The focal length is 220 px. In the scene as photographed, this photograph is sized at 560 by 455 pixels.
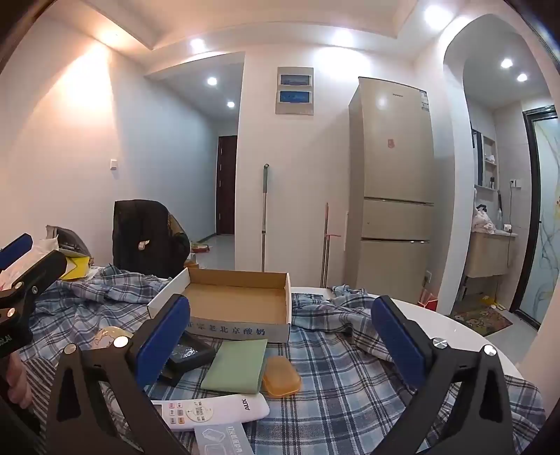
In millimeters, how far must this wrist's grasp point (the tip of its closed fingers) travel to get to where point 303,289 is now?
395

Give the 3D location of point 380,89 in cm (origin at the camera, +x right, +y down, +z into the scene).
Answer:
(64.9, -91.8, 103.3)

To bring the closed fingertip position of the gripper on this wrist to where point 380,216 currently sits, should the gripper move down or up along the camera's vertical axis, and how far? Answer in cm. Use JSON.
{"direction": "up", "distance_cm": 14.2}

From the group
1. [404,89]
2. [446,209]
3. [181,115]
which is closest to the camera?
[404,89]

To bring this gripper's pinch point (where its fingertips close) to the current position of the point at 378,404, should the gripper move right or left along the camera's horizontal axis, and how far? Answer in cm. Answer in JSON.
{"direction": "right", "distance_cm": 11.3}

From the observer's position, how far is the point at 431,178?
3.595ft

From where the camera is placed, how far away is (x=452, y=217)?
1.189 metres

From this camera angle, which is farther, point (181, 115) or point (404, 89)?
point (181, 115)

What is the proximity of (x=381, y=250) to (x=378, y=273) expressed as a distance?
14.9 centimetres

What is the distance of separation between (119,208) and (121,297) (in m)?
1.286

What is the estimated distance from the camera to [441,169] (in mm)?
1280

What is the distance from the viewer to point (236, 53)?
60.08 inches

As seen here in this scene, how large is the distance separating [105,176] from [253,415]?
220.1cm

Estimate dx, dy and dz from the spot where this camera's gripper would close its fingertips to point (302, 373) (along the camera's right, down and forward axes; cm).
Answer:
(3.0, 14.6, 10.7)

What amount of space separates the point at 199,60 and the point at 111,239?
2.026 meters

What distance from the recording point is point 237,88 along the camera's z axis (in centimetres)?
245.0

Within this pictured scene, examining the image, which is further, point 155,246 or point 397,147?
point 155,246

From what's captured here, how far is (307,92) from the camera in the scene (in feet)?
5.032

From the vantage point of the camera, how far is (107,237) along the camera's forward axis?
5.197ft

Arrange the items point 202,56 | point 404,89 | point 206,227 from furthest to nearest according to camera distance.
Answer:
point 206,227, point 202,56, point 404,89

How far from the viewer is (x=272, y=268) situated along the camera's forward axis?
1.808 metres

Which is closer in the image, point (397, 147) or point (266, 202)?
point (397, 147)

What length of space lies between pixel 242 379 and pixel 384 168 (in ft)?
4.194

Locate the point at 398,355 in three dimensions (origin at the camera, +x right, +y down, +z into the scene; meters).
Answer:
(0.051, 0.052, 0.071)

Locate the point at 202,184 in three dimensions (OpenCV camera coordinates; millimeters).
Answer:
(-1411, -894, 3716)

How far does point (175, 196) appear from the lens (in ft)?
9.420

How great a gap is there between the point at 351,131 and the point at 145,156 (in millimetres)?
2214
